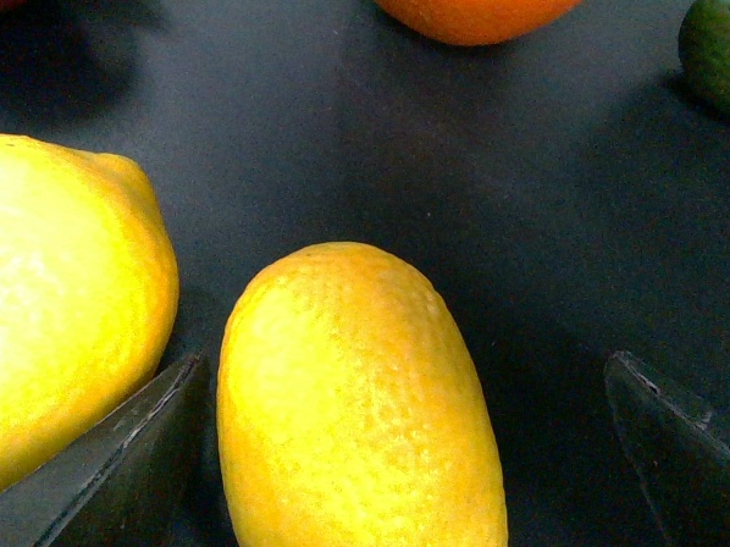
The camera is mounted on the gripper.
Is the lemon less than 0.5 in away from the gripper tips or not? Yes or no?

no

Depth reading at the bigger yellow fruit? Answer in a sentence.

It's roughly 2.9 in from the lens.

Determine, in the wrist camera frame, whether the TCP must shift up or down to point straight at the bigger yellow fruit. Answer in a sentence.

It has to go up to point at the bigger yellow fruit.

